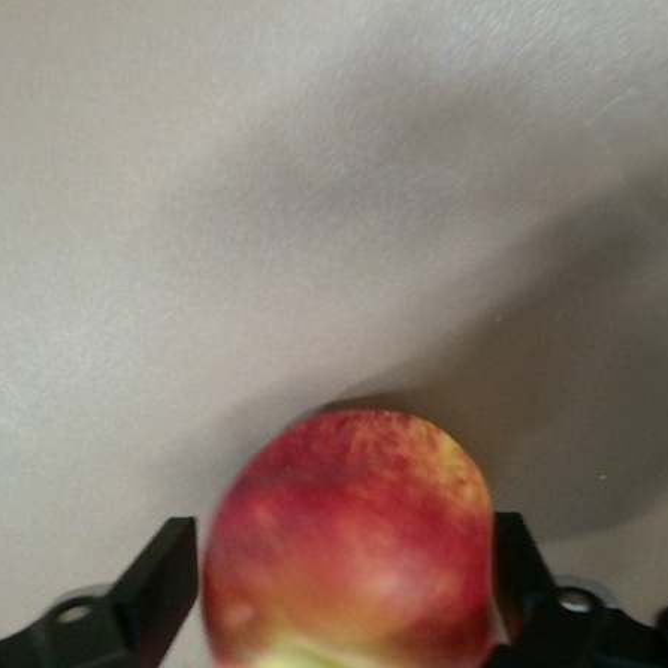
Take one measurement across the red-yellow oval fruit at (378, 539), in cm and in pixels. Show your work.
Actual size ~ 5.7 cm
Edge pixels: (208, 539), (490, 539)
Apparent size = 490 - 208 = 282 px
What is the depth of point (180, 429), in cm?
17.1
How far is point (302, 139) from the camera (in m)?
0.135
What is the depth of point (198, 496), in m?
0.178
